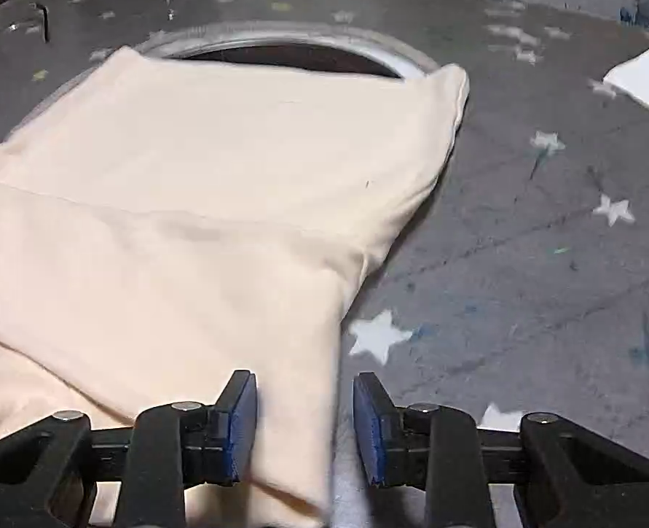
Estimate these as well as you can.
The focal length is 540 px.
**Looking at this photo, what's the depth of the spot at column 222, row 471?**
9.0 cm.

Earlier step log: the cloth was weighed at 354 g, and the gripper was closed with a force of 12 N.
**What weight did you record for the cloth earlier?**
I recorded the cloth's weight as 354 g.

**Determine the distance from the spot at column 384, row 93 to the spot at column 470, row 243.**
14.9 cm.

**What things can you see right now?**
I can see a cream cloth, a grey surface with white stars, a curved pale rim with a dark middle, a bit of something white at the right edge, and my two gripper fingers.

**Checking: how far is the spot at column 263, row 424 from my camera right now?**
15.5 cm.

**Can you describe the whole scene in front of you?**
A piece of cream fabric, possibly a garment, lies partly folded on a worn grey surface printed with white stars. My two dark gripper fingers reach in from the bottom of the view, with the left one over the cloth. Behind the fabric is a curved, pale-rimmed shape with a dark middle.

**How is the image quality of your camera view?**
Fairly well lit but slightly soft.

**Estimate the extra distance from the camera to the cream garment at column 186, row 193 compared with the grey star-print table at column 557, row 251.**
3.7 cm.

